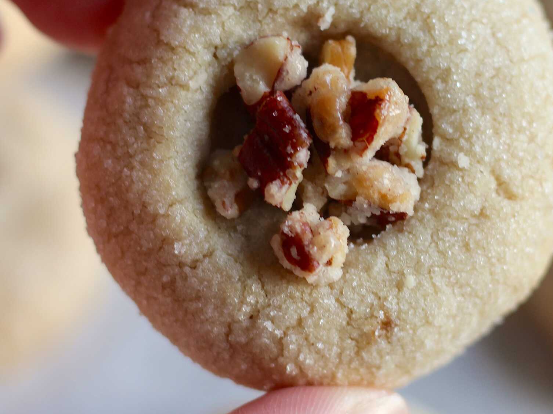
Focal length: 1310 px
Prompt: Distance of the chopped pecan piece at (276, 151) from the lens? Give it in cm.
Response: approx. 14.4 centimetres

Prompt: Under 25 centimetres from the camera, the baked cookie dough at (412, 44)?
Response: yes

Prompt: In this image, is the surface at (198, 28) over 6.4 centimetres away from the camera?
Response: yes

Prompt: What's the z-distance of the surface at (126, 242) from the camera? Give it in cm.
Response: approx. 15.1 centimetres

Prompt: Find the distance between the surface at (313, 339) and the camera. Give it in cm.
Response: approx. 14.9 centimetres

